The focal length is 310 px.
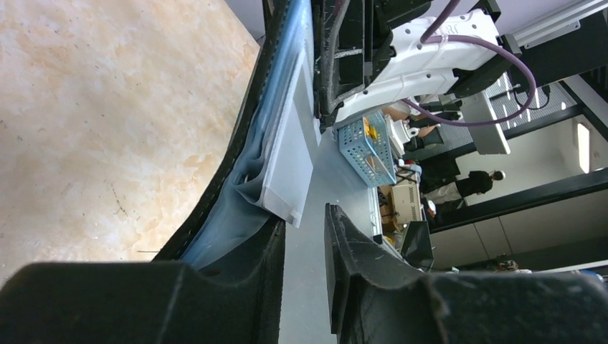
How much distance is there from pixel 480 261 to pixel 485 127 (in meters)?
3.979

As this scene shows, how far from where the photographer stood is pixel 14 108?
0.799 feet

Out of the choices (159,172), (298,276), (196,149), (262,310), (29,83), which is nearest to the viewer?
(262,310)

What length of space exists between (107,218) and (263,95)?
0.248 meters

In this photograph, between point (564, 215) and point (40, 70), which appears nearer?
point (40, 70)

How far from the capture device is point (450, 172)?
4317 mm

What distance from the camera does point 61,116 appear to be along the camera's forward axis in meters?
0.271

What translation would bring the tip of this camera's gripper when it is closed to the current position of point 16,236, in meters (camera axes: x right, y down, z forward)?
(-0.208, 0.026, 0.068)

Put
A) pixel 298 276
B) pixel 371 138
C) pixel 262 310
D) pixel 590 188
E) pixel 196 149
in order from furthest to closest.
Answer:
1. pixel 590 188
2. pixel 371 138
3. pixel 298 276
4. pixel 196 149
5. pixel 262 310

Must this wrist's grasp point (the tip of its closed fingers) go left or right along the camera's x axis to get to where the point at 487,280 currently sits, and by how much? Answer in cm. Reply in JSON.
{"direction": "right", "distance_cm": 2.0}

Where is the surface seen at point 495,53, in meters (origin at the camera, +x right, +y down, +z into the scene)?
(0.244, -0.155, 0.401)

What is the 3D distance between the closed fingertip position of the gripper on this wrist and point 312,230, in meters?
0.436

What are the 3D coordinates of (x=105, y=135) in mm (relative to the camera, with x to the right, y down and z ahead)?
(-199, -36, 300)

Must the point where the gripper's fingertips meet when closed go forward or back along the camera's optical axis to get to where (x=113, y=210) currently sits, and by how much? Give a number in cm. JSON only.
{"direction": "forward", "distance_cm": 13.3}

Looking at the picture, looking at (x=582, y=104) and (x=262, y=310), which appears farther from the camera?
(x=582, y=104)

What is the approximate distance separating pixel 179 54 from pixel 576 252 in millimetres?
4827

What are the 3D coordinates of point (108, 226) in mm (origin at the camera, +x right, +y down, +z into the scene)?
(-179, 48, 273)

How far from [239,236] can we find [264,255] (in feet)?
0.058

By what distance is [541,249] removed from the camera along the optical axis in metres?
3.931

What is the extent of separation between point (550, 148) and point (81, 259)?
16.549 feet

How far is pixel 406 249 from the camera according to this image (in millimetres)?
2857

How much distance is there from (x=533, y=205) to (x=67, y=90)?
4648 mm

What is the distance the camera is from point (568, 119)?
4.011 m

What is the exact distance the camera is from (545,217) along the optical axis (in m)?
3.802

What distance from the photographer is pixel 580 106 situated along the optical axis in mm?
3908

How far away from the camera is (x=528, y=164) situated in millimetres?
4052

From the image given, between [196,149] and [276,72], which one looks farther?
[196,149]
